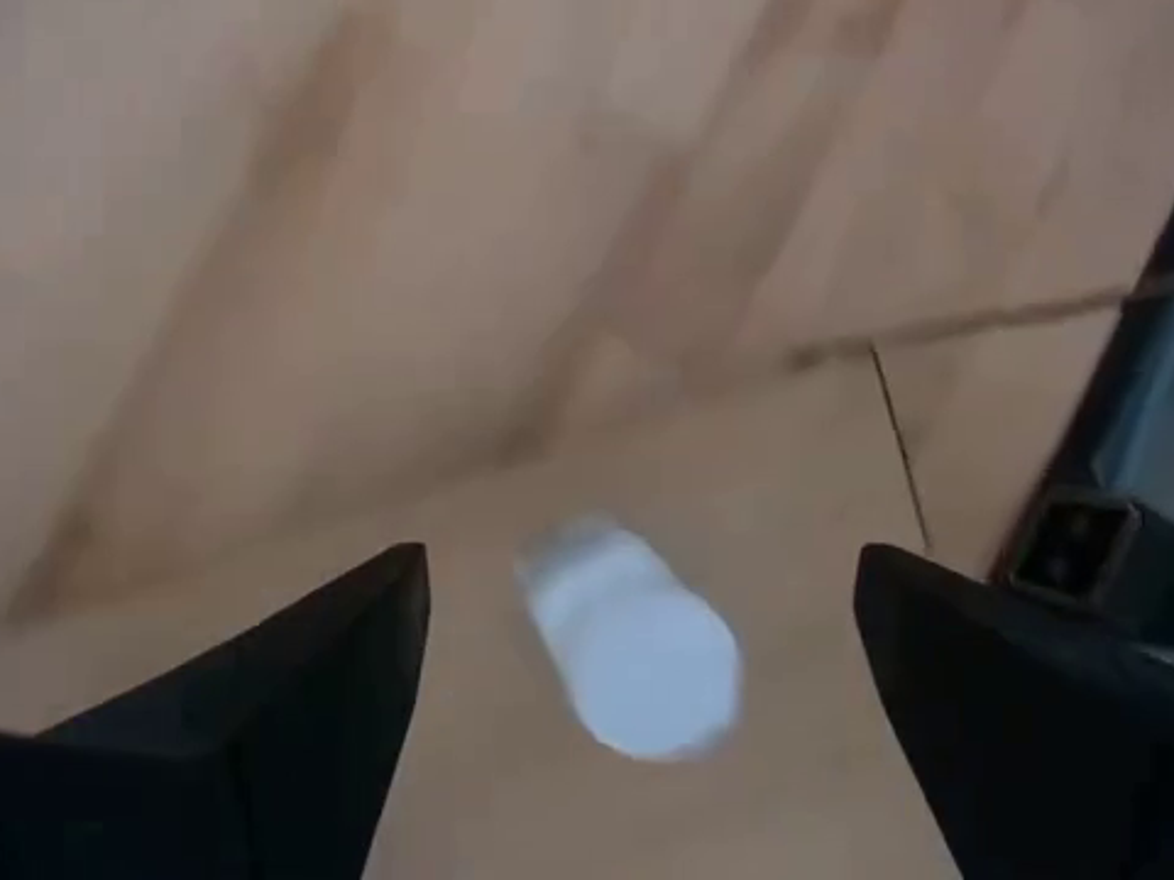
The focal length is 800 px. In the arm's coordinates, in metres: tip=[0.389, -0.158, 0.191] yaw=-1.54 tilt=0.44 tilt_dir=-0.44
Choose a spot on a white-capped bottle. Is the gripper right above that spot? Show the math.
White-capped bottle: at (634, 646)
Spot straight below the gripper: (514, 523)
Error right in the picture: about 0.016 m
Error up in the picture: about -0.023 m
Picture right, in the arm's axes = (cos(yaw), sin(yaw)) = (cos(-1.54), sin(-1.54)) = (0.031, -1.000)
Picture up, in the arm's axes = (-sin(yaw), cos(yaw)) = (1.000, 0.031)
Move = error right * picture right + error up * picture up = 0.016 * (0.031, -1.000) + (-0.023) * (1.000, 0.031) = (-0.023, -0.017) m
Target = tip + move = (0.389, -0.158) + (-0.023, -0.017) = (0.366, -0.175) m
Distance to move = sqrt((-0.023)^2 + (-0.017)^2) = 0.029 m
Lined up (within 0.02 m)? 0.029 >= 0.02, so no
